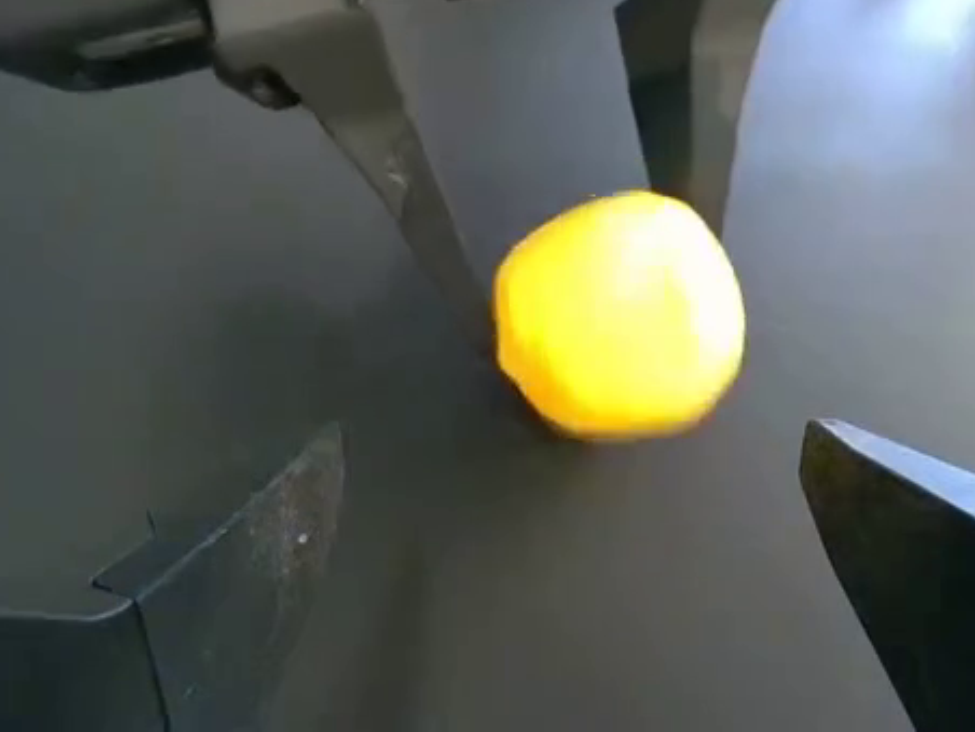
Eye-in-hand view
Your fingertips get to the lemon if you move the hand 0.7 cm to the right, 1.4 cm up and 2.9 cm forward.
